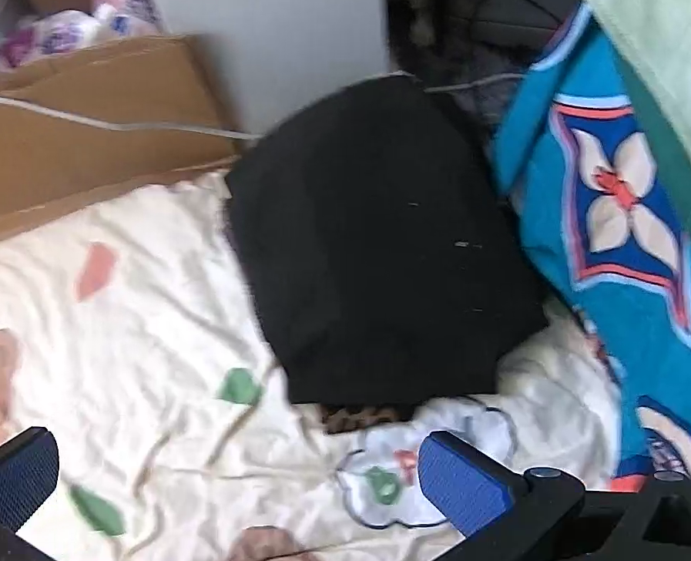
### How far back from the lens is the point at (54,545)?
50.3 centimetres

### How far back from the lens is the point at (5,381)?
59.2 centimetres

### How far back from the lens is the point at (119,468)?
54.3 centimetres

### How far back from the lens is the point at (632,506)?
7.7 centimetres

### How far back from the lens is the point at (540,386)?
54.9 centimetres

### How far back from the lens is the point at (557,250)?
49.8 centimetres

